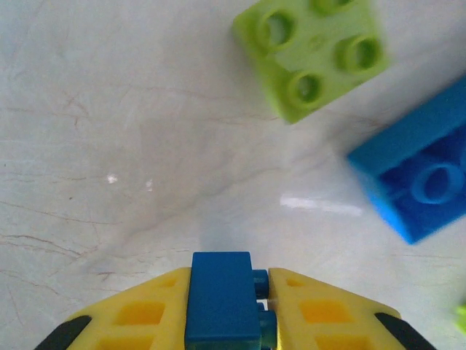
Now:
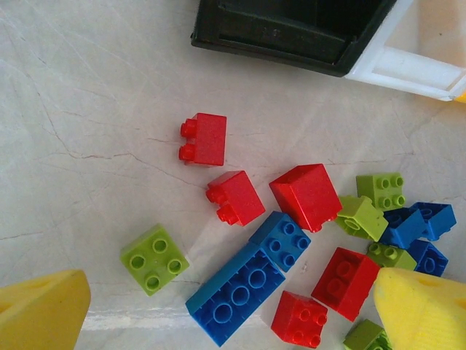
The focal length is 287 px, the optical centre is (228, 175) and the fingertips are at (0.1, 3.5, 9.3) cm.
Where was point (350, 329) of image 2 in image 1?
out of view
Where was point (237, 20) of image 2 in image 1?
out of view
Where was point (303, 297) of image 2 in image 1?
out of view
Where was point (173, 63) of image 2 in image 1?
out of view
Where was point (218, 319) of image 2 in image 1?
[422, 195]
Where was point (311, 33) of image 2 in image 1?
out of view
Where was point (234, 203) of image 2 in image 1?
out of view
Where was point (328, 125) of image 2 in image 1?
out of view
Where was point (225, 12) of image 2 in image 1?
out of view
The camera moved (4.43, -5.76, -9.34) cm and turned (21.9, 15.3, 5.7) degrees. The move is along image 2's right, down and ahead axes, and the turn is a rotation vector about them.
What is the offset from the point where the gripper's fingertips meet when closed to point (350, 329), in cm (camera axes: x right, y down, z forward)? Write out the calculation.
In image 1: out of view, so can't triangulate
Depth by eye ≈ 25.0 cm
Right of the camera ≈ 10.8 cm
Down from the camera ≈ 13.5 cm
Offset = (right, down, depth) - fingertips = (10.8, 13.5, 25.0) - (0.1, 3.5, 9.3) = (10.7, 10.0, 15.7) cm
Between the fingers? no
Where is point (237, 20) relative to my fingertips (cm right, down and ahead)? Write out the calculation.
In image 1: out of view, so can't triangulate
Depth by eye ≈ 17.3 cm
Right of the camera = (x - centre x) × depth / focal length = (237 - 228) × 17.3 / 287 = 0.5 cm
Down from the camera = (y - centre y) × depth / focal length = (20 - 175) × 17.3 / 287 = -9.3 cm
Offset = (right, down, depth) - fingertips = (0.5, -9.3, 17.3) - (0.1, 3.5, 9.3) = (0.4, -12.8, 8.0) cm
Between the fingers? no
